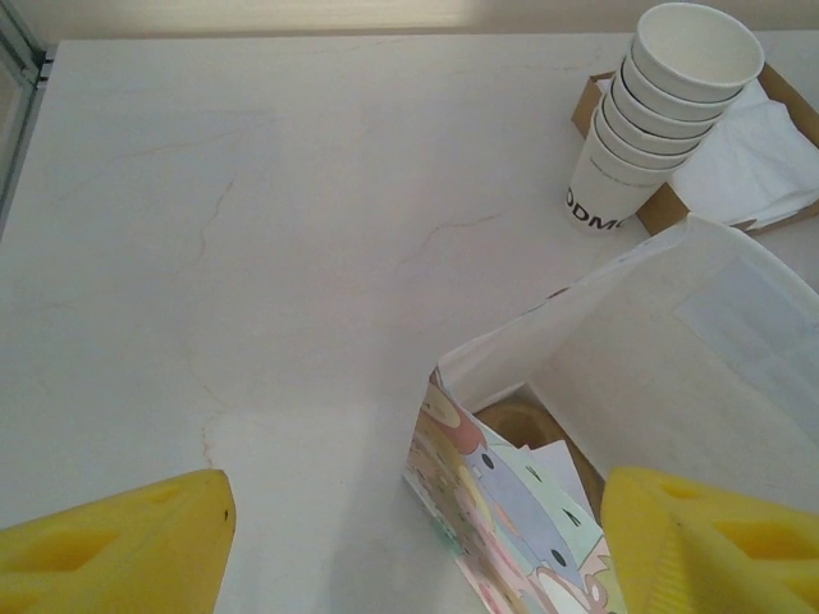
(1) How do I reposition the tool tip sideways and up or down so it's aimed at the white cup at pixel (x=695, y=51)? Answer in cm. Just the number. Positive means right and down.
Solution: 19.4, -8.2
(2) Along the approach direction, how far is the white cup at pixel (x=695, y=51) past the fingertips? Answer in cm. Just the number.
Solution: 31.9
